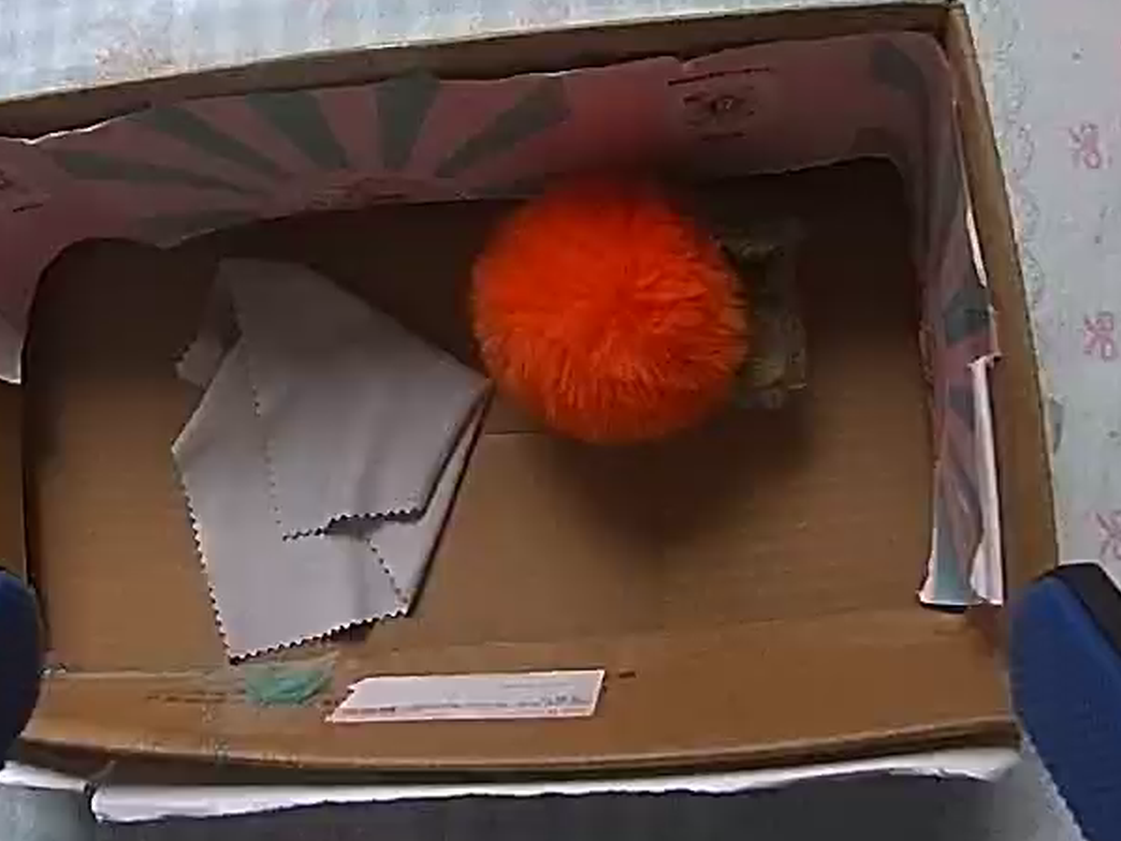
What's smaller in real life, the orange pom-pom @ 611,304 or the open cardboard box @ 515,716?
the orange pom-pom
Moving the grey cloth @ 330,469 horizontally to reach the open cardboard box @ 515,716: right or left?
right
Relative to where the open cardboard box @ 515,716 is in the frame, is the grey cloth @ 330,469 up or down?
up
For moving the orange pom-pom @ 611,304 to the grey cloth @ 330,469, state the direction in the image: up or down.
down
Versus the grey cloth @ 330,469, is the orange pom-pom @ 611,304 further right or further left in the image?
right
